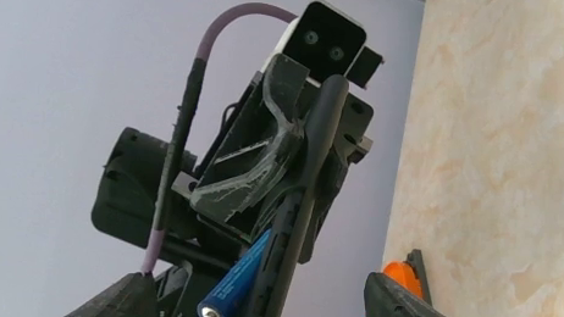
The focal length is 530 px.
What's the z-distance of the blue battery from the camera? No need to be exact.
approx. 6 inches

